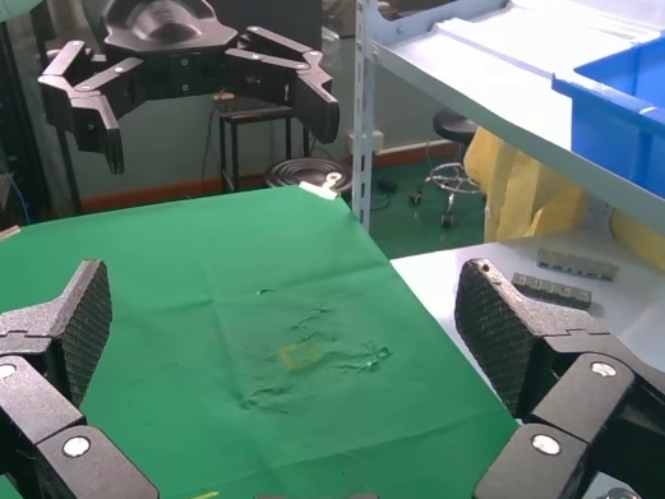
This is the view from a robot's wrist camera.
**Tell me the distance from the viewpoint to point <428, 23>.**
78.9 cm

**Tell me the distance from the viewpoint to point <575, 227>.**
108.0 cm

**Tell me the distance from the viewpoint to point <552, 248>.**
102.1 cm

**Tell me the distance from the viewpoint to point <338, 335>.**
67.1 cm

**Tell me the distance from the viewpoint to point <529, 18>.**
75.6 cm

